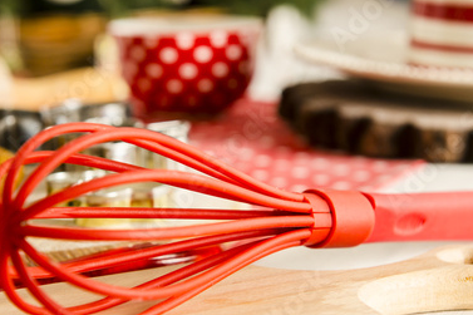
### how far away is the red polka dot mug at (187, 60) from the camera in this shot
91.5 cm

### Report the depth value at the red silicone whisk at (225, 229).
50.7 cm

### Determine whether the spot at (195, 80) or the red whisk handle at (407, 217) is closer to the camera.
the red whisk handle at (407, 217)

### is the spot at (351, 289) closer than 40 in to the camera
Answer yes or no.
yes

